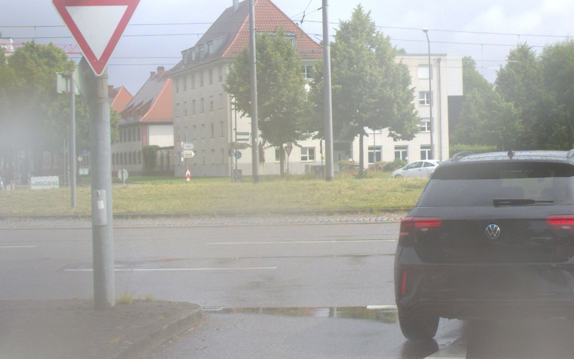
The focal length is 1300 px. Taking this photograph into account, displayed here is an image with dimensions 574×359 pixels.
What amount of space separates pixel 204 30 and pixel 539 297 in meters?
4.35

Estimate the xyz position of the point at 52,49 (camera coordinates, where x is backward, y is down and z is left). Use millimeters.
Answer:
(-12041, -1197, 2179)

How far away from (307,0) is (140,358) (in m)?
4.01

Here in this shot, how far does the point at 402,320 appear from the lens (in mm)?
9824

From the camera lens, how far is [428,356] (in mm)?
9595

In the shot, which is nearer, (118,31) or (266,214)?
(118,31)

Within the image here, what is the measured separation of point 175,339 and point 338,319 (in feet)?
5.45

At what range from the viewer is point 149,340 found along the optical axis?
396 inches

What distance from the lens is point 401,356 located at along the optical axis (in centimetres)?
973

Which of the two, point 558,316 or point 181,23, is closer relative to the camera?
point 558,316

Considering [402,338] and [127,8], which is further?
[127,8]

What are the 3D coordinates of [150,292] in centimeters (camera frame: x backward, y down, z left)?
(-1213, 105, 128)

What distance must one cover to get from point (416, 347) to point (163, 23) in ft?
13.2

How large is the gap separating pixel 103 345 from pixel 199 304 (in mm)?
3010

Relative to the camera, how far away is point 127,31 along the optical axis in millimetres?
12084

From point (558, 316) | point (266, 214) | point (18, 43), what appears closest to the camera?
point (558, 316)

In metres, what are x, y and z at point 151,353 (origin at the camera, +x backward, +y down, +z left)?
(-9.90, 1.32, 1.03)

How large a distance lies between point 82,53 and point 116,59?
1.64 feet

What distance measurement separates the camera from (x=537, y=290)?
932cm

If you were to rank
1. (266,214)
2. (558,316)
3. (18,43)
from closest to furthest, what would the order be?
(558,316) < (18,43) < (266,214)

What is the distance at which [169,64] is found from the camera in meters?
12.1

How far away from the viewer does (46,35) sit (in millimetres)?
12363

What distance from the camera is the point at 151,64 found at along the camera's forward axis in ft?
39.8
